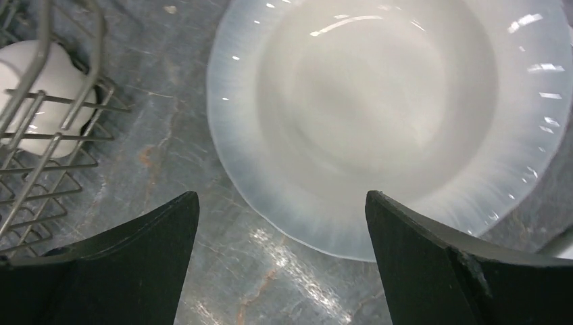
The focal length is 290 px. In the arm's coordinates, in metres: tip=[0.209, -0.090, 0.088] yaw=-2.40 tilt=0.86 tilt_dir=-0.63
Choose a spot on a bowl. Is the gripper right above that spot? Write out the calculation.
Bowl: at (399, 97)
Spot straight below the gripper: (298, 185)
Offset right in the image ≈ 0.065 m
Offset up in the image ≈ 0.059 m
Image right, in the arm's axes = (cos(yaw), sin(yaw)) = (cos(-2.40), sin(-2.40)) = (-0.737, -0.675)
Image up, in the arm's axes = (-sin(yaw), cos(yaw)) = (0.675, -0.737)
Move = offset right × image right + offset up × image up = 0.065 × (-0.737, -0.675) + 0.059 × (0.675, -0.737) = (-0.008, -0.087) m
New position = tip + move = (0.209, -0.090) + (-0.008, -0.087) = (0.201, -0.177) m
Distance to move = √((-0.008)² + (-0.087)²) = 0.087 m
Lined up (within 0.02 m)? 0.087 ≥ 0.02, so no
